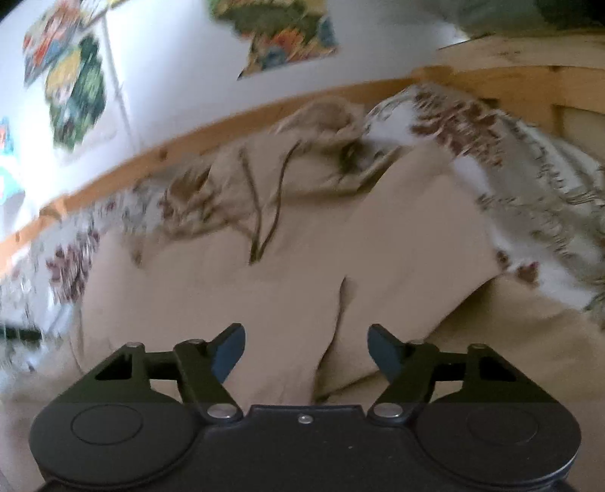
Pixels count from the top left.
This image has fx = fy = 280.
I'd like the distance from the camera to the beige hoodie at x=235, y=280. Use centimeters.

approx. 32.2 cm

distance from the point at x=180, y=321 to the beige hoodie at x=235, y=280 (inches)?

approx. 3.2 in

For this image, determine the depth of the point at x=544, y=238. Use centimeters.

approx. 18.0 cm

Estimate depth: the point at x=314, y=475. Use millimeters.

approx. 38 mm

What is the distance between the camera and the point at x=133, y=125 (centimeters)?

approx. 56.0 cm

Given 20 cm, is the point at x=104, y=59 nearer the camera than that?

no

